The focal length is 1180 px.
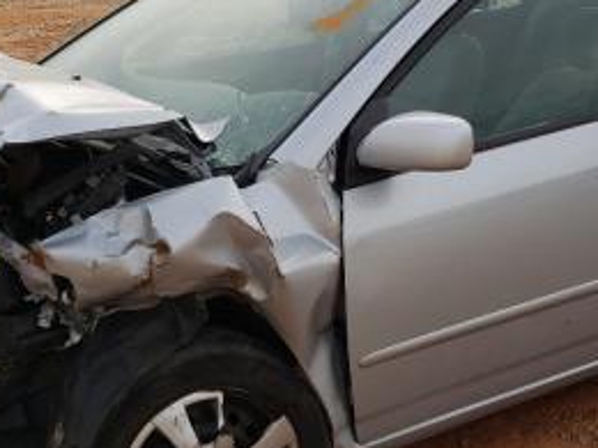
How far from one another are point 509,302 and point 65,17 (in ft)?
44.8

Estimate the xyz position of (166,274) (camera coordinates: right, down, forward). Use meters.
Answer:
(-0.30, 0.11, 2.65)

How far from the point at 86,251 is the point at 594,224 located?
153cm

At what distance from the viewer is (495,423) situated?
388cm

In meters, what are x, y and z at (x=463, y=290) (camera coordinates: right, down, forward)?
(0.44, 0.18, 3.14)

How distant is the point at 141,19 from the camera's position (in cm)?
405

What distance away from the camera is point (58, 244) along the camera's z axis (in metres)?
2.57

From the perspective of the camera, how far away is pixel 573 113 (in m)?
3.40

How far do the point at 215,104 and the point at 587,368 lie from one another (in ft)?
4.55

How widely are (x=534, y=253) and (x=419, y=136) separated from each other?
1.97 feet

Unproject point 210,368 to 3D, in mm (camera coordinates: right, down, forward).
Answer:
(-208, 342, 2788)

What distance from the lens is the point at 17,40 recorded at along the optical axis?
13042 millimetres

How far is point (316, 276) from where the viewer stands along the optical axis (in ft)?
9.51

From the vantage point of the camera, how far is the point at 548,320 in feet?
11.0

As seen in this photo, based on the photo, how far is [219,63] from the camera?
11.6 ft

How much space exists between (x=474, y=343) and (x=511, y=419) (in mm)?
788

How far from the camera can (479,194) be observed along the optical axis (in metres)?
3.13

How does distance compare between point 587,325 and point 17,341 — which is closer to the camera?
point 17,341

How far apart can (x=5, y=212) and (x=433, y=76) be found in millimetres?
1187

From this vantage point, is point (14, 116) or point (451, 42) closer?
point (14, 116)
